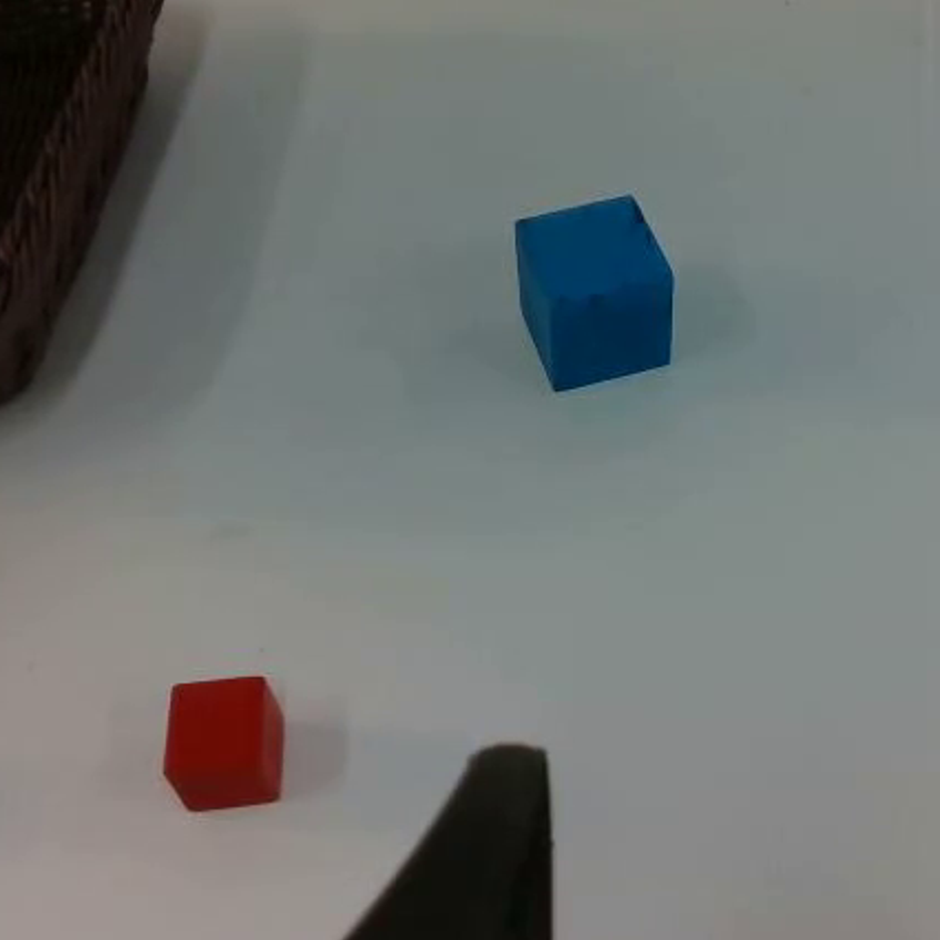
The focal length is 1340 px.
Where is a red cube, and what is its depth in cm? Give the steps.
Pixel: (224, 742)
Edges: (224, 680), (224, 808)
Size in pixels = 808 - 680 = 128 px
Real size ~ 3.9 cm
Distance from the camera = focal length * real size / size in pixels = 1340 * 3.9 / 128 = 40.8 cm
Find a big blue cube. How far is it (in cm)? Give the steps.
Pixel: (591, 293)
Edges: (577, 207), (616, 377)
Size in pixels = sqrt((616 - 577)**2 + (377 - 207)**2) = 174 px
Real size ~ 6.8 cm
Distance from the camera = focal length * real size / size in pixels = 1340 * 6.8 / 174 = 52.4 cm
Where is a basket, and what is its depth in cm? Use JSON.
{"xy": [1, 151], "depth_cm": 62.6}
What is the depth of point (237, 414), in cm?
52.6
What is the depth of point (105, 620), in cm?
46.5
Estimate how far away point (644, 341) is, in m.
0.522
